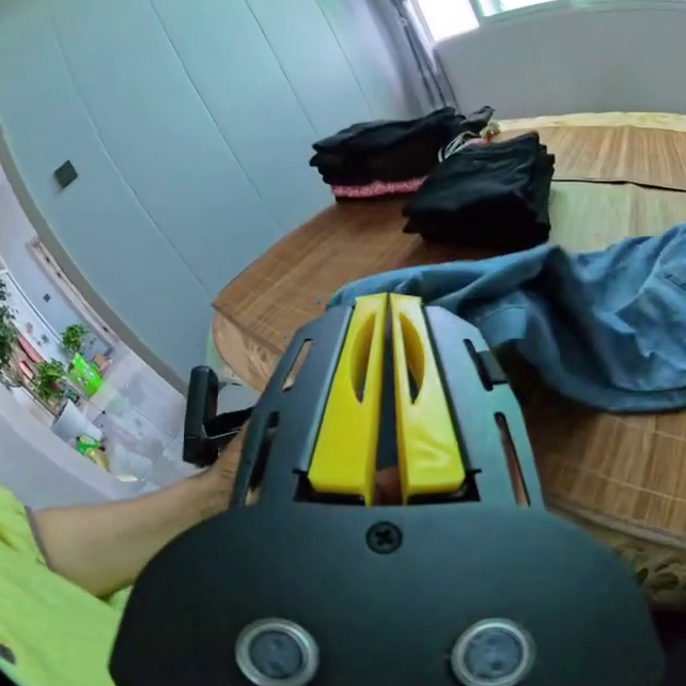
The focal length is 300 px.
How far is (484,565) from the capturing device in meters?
0.042

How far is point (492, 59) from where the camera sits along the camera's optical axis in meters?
1.476

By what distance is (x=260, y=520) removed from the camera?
0.054 meters

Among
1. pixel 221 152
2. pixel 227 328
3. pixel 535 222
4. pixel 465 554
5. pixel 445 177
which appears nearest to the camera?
pixel 465 554

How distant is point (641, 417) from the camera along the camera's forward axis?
24.0 cm

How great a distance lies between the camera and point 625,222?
433mm

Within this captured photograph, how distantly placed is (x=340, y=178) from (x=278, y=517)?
132.5 centimetres

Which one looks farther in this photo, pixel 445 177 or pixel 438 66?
pixel 438 66

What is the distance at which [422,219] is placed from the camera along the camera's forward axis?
2.221 ft

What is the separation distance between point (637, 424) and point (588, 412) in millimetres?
68

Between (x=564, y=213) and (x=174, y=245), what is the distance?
189.1cm

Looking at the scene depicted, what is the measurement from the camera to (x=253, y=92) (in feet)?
4.899

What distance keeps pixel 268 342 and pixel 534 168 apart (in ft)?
2.616

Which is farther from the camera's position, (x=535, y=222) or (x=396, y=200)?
(x=396, y=200)

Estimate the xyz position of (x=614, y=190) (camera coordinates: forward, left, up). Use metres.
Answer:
(0.509, -0.710, 0.397)

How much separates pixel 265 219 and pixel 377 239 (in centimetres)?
127.5

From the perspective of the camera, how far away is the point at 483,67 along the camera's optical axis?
1.584 meters

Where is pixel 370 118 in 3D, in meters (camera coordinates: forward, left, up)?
(2.062, -0.165, 1.863)

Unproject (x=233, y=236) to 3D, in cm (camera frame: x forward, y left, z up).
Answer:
(178.9, 71.5, 65.6)

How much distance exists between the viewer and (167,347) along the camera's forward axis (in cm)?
178.5

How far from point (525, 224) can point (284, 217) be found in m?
1.734

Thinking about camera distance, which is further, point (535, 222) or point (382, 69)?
point (382, 69)

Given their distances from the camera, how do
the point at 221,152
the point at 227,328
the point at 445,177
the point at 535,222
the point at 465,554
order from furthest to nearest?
the point at 221,152, the point at 227,328, the point at 445,177, the point at 535,222, the point at 465,554
